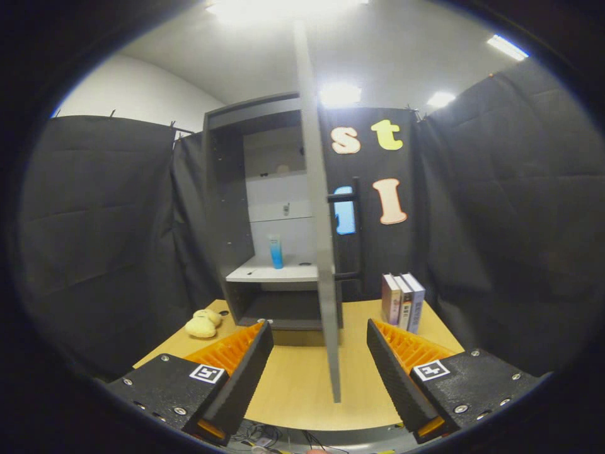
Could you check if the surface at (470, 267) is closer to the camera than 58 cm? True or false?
False.
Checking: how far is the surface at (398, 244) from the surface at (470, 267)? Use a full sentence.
The vector from the surface at (398, 244) to the surface at (470, 267) has a length of 45.4 cm.
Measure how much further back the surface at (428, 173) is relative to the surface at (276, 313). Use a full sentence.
Measured from the camera, the surface at (428, 173) sits behind the surface at (276, 313) by 36.8 cm.
